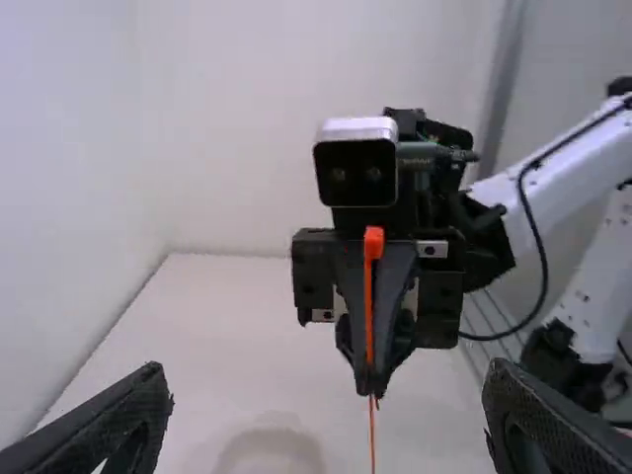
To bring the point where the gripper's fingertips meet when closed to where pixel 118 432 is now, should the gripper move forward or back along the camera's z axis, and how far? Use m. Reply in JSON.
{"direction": "back", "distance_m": 0.022}

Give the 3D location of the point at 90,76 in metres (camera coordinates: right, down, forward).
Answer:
(-0.426, -0.299, 0.694)

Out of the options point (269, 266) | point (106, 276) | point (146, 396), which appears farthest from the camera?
point (269, 266)

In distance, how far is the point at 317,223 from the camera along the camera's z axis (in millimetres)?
1013

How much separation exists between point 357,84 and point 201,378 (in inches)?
27.02

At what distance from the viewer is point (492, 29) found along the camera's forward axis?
82.4 centimetres

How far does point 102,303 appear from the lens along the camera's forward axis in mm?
741

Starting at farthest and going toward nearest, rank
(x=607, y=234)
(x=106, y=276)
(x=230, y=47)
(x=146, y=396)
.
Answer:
(x=230, y=47), (x=106, y=276), (x=607, y=234), (x=146, y=396)

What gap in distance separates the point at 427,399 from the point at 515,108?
65.6 cm

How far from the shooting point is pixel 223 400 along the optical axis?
1.956ft

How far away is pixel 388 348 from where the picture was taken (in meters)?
0.162

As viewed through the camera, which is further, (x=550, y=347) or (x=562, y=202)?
(x=550, y=347)

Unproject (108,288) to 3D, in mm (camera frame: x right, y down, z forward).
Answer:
(-430, 96, 761)

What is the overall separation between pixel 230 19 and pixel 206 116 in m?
0.212

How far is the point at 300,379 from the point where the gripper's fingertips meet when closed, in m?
0.584

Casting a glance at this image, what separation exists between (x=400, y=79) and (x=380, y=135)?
2.513 ft

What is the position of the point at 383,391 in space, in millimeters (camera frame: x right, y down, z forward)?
(24, 62, 158)

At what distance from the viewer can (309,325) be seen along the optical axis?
2.555 ft

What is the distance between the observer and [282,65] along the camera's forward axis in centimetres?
85.2

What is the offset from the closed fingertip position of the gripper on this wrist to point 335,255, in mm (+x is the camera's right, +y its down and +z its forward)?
(5, -27, 114)

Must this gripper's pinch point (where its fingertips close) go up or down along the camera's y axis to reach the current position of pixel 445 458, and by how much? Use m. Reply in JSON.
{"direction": "down", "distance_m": 0.264}

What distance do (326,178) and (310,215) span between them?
2.640 ft

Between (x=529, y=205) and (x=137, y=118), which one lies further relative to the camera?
(x=137, y=118)

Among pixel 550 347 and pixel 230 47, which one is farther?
pixel 230 47

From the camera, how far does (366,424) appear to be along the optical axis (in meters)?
0.569

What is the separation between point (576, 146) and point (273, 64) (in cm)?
68.6

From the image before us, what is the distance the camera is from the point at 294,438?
511 mm
